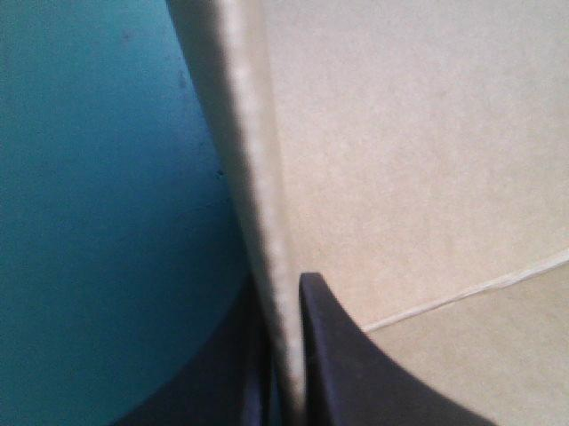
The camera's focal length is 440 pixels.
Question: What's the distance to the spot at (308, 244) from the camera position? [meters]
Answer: It's 0.226 m away.

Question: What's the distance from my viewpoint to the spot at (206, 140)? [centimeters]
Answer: Its depth is about 22.0 cm.

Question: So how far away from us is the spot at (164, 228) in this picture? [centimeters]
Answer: It's roughly 22.0 cm from the lens.

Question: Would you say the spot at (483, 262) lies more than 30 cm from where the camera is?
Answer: No

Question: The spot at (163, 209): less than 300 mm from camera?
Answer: Yes

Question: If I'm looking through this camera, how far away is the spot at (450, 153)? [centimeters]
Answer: 23.5 cm.

